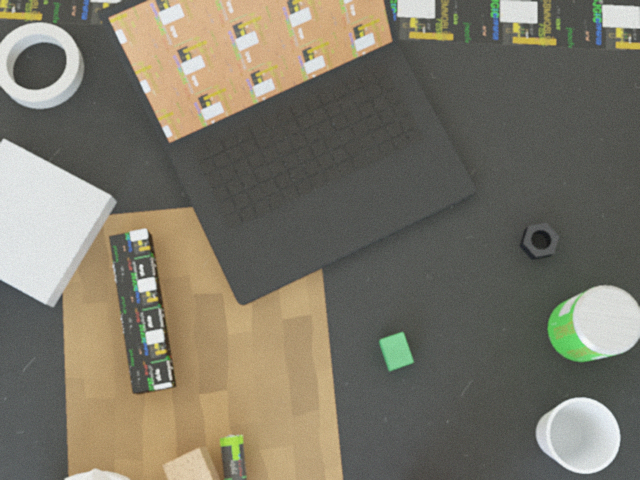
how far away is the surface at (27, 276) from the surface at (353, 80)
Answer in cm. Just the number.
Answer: 46.0
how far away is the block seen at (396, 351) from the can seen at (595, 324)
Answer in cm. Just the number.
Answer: 22.3
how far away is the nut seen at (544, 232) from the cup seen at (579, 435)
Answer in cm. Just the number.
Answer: 24.1
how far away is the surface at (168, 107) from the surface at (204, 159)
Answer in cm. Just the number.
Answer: 7.8
